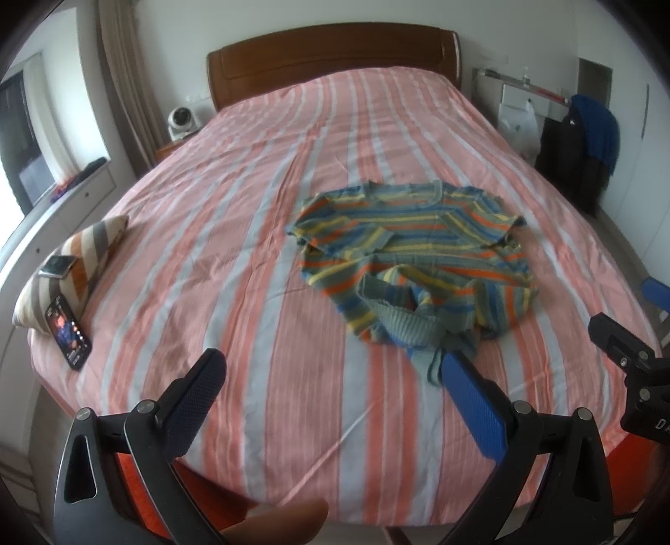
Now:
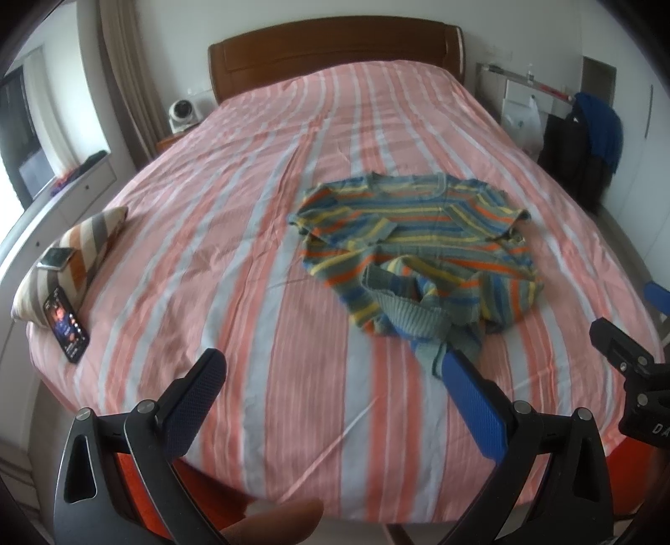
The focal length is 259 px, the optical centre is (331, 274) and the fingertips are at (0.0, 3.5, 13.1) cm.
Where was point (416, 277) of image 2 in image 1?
[411, 286]
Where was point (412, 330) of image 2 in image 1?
[407, 338]
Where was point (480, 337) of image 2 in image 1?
[475, 343]
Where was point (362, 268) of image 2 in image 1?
[358, 278]
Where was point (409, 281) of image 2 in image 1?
[404, 291]
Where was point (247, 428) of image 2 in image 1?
[247, 434]
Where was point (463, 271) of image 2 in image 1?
[458, 278]
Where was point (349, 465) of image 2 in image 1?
[347, 468]
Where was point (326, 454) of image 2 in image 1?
[324, 458]
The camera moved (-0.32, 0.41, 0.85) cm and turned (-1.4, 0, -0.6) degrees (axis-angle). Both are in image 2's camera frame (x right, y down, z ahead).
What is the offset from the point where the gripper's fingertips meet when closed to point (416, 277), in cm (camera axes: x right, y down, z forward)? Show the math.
In image 1: (411, 286)
Lens distortion: small
With the camera's turn undone = (411, 286) rotated by (1.4, 0, 0.6) degrees = (411, 280)
Disparity in x = 411 - 416 = -5 px, too small to triangulate
Depth by eye: about 27.6 cm
Right of the camera: about 9.4 cm
Down from the camera: about 0.3 cm
From the fingertips = (right, down, depth) - fingertips = (9.4, 0.3, 27.6) - (0.0, 3.5, 13.1) = (9.4, -3.2, 14.5) cm
Is that point where the fingertips would close? no
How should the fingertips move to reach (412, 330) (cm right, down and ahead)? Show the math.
In image 1: (407, 338)
Lens distortion: small
With the camera's turn undone = (407, 338) rotated by (1.4, 0, 0.6) degrees = (406, 332)
Disparity in x = 406 - 412 = -6 px, too small to triangulate
Depth by eye: about 22.2 cm
Right of the camera: about 7.4 cm
Down from the camera: about 5.0 cm
From the fingertips = (right, down, depth) - fingertips = (7.4, 5.0, 22.2) - (0.0, 3.5, 13.1) = (7.4, 1.5, 9.1) cm
Is that point where the fingertips would close? no
